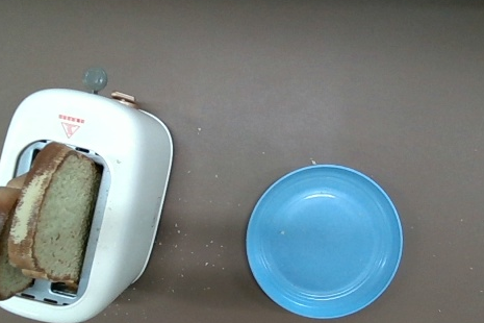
> Does a 6 inches opening suffice to grasp the blue plate @ (325, 230) across its width? True or false?
False
> How far from the camera would you say the white toaster @ (128, 142) is?
About 15 inches
> Compare the depth of the blue plate @ (325, 230) and the bread slice @ (49, 231); which is closer to the camera?
The bread slice
